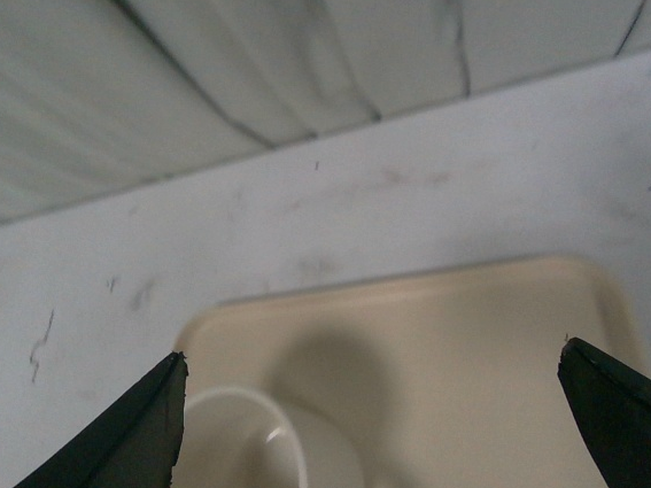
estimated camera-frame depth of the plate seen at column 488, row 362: 26.3cm
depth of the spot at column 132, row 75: 31.4cm
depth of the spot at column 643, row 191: 27.4cm
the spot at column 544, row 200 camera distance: 29.6cm
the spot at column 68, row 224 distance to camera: 50.9cm
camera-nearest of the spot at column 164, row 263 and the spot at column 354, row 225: The spot at column 354, row 225
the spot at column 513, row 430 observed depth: 24.3cm
